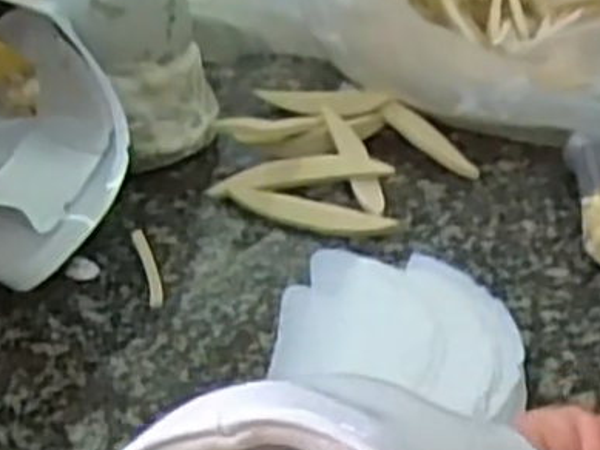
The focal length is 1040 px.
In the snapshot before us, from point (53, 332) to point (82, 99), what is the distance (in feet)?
0.327

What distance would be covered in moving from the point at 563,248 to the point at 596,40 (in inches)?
4.25

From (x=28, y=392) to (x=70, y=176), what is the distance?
8.6cm

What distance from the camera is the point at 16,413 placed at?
0.371 metres

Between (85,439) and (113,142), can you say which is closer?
(85,439)

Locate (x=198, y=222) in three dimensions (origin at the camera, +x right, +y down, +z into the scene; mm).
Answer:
(-45, -1, 464)

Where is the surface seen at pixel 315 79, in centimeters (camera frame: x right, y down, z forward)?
(0.9, -8.0, 56.9)

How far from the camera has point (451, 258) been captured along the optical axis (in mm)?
442

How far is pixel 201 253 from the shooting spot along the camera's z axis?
446 mm

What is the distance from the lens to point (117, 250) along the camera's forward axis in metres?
0.445

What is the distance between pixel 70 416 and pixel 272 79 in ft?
0.843

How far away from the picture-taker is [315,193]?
18.92 inches

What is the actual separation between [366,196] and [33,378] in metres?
0.173

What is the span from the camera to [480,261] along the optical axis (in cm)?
44.1

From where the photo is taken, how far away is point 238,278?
0.433 meters

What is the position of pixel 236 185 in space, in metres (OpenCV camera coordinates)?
(-0.029, -0.018, 0.478)

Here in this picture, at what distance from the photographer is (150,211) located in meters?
0.468

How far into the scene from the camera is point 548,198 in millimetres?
478

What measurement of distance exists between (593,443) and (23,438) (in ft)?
0.712
